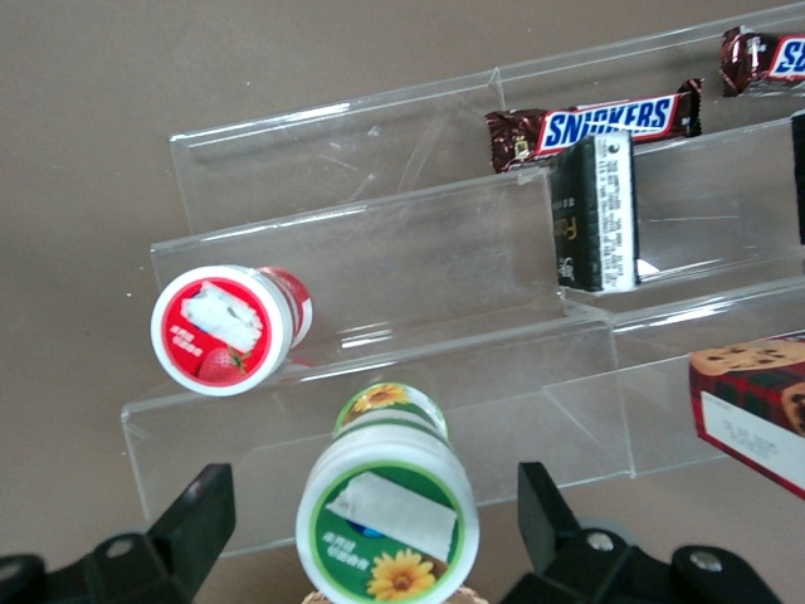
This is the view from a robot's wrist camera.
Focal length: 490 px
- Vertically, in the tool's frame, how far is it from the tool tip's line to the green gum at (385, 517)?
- Moving 0.6 centimeters down aligns it.
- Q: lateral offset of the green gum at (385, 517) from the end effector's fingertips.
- Close to 0.3 centimeters right.
